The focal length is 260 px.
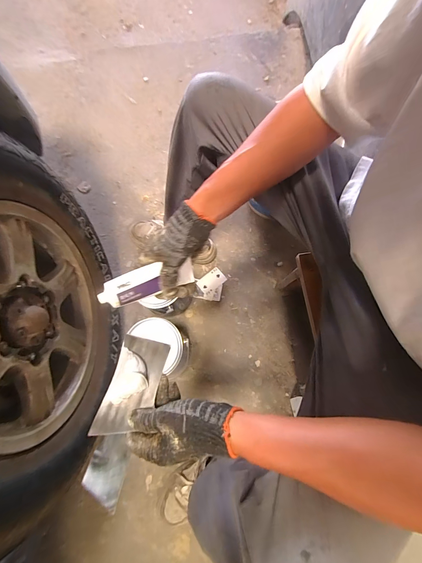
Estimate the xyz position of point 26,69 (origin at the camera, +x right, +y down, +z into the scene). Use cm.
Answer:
(-80.1, -92.2, 114.9)

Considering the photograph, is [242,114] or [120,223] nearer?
[242,114]

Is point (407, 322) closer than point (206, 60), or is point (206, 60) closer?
point (407, 322)

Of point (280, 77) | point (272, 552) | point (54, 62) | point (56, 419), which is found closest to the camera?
point (272, 552)

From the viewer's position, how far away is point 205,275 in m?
0.843

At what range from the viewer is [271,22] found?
131.2 centimetres

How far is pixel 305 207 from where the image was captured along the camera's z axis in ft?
1.383

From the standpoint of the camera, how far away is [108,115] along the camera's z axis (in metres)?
1.076

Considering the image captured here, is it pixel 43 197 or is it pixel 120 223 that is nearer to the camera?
pixel 43 197

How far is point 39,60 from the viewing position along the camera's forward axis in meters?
1.202

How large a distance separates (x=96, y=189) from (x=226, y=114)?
703mm

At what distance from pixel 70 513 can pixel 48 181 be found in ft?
2.580

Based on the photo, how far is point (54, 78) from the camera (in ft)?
3.681

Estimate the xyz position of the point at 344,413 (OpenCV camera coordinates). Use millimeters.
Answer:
(164, 162, 326)

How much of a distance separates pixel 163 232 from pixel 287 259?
0.550m

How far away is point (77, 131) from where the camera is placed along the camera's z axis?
1.043 meters

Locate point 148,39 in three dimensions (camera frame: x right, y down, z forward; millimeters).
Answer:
(-315, -1231, 1345)

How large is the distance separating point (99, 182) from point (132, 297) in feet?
2.545

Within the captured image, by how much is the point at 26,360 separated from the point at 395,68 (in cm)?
63.6

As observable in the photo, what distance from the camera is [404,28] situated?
22.3 cm

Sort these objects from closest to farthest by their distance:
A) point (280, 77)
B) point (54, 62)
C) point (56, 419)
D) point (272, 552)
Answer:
point (272, 552), point (56, 419), point (280, 77), point (54, 62)

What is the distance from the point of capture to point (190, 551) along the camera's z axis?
2.043 feet

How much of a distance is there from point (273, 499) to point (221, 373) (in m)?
0.459
